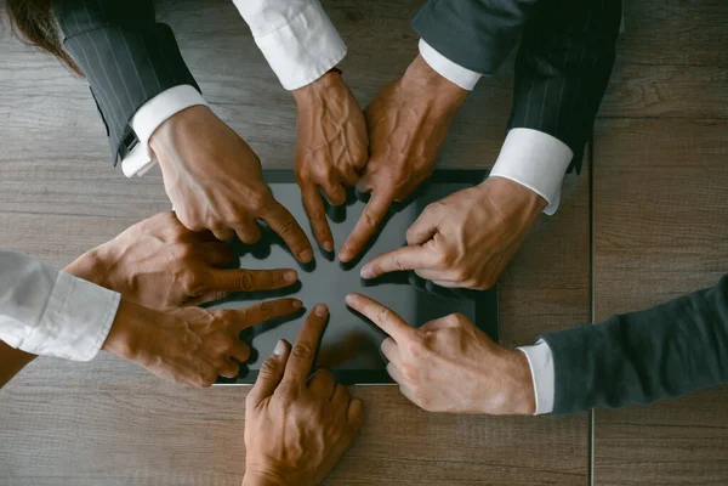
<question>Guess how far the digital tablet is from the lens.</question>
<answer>865 mm</answer>
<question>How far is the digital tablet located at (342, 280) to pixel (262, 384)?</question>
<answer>108 mm</answer>
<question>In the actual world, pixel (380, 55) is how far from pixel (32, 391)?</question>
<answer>405 mm</answer>
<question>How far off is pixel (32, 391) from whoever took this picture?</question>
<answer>856 mm</answer>
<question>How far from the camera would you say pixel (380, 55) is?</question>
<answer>888 mm</answer>
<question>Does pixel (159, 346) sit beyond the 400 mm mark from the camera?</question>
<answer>yes</answer>
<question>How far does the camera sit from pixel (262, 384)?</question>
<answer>844 mm</answer>
